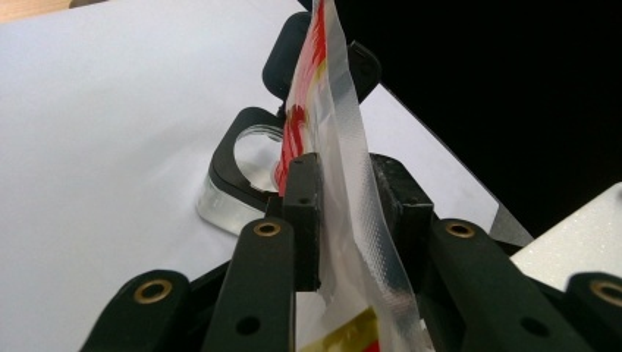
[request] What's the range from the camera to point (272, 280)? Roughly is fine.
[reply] 0.06 m.
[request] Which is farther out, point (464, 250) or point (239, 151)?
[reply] Point (239, 151).
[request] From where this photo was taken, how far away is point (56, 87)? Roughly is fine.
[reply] 0.27 m.
